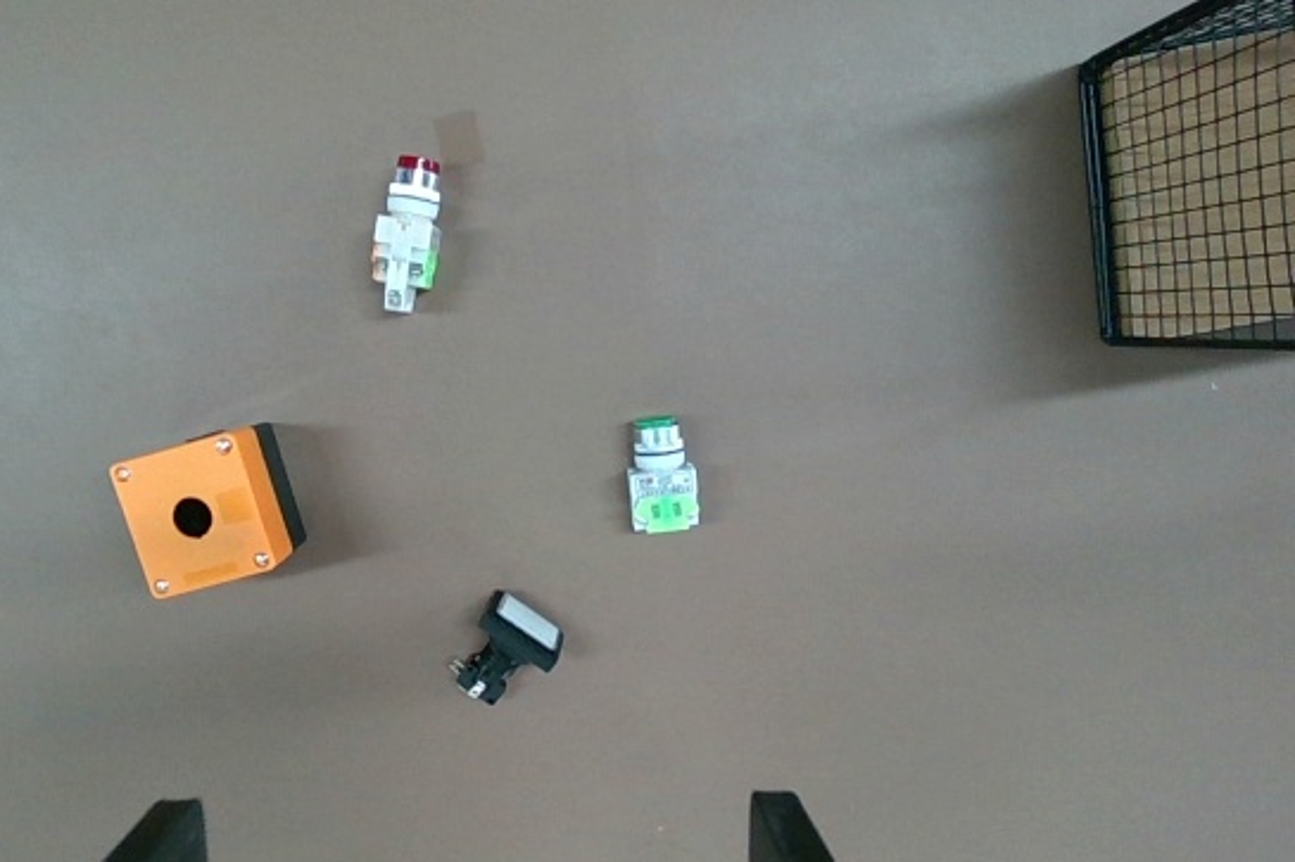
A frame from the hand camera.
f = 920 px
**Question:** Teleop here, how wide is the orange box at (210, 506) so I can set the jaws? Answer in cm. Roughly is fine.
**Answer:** 9

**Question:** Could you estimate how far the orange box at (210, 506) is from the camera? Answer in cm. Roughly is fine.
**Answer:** 49

